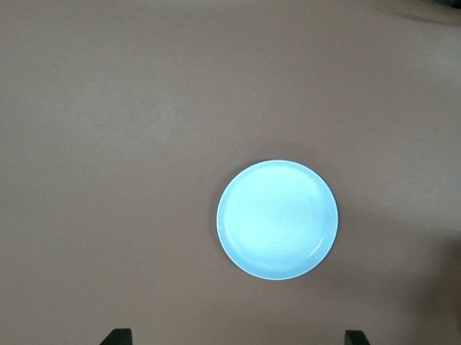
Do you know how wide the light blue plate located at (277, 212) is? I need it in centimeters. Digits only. 18.5
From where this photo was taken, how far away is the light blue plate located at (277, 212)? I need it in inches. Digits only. 22.3
